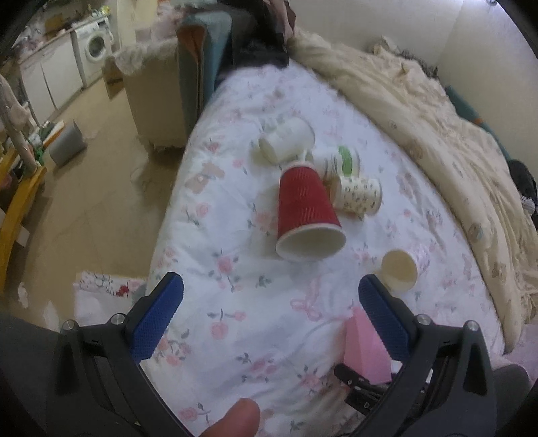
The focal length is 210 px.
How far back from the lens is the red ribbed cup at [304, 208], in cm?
23.6

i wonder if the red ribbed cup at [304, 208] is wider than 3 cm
yes

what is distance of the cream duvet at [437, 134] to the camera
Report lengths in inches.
19.9

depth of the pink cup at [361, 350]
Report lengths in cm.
18.8

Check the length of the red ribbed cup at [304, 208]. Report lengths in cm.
12.9

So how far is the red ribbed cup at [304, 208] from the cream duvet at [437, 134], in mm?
669

